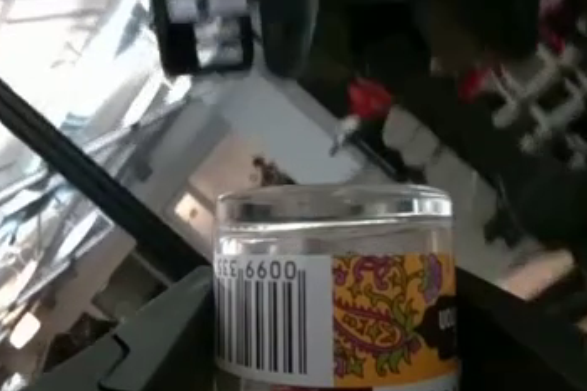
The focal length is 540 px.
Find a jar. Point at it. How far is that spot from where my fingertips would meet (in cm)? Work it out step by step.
Where the fingertips would meet: pixel (325, 288), depth: about 10.9 cm
Jar: pixel (334, 274), depth: about 8.0 cm
Ahead = object depth - fingertip depth = 8.0 - 10.9 = -2.9 cm
Right of the fingertips: about -0.1 cm
Down from the fingertips: about -0.7 cm
Distance = sqrt(ahead^2 + right^2 + down^2) = sqrt((-2.9)^2 + (-0.1)^2 + (-0.7)^2) = 3.0 cm
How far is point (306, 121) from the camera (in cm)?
508.7
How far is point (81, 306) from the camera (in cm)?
508.9
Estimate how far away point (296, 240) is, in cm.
8.3
